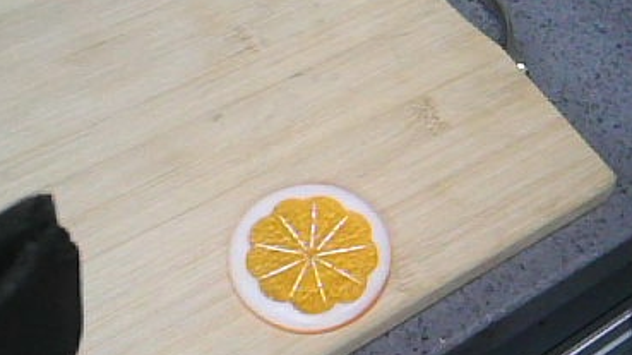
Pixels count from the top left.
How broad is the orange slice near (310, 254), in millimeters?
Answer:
58
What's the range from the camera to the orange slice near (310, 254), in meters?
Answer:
0.304
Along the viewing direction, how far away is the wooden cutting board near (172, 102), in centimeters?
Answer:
34.7
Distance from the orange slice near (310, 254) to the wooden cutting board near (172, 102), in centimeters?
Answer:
9.2
